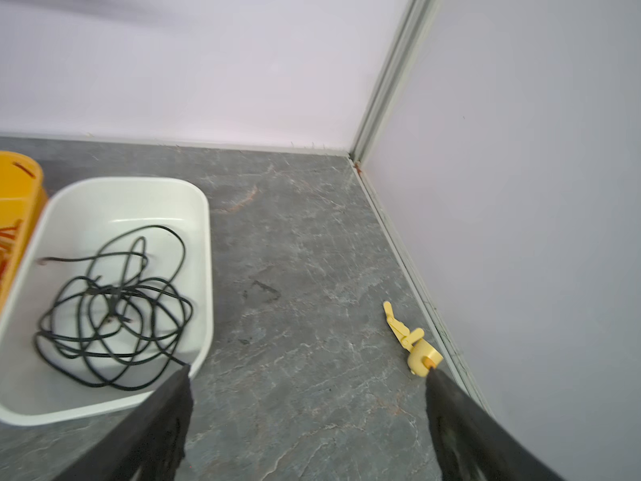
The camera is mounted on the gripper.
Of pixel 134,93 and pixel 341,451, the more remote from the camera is pixel 134,93.
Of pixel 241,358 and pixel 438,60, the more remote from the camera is pixel 438,60.
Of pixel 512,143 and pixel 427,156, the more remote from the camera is pixel 427,156.
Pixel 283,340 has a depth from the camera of 33 centimeters.
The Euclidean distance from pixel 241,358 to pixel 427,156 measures 40 centimeters.
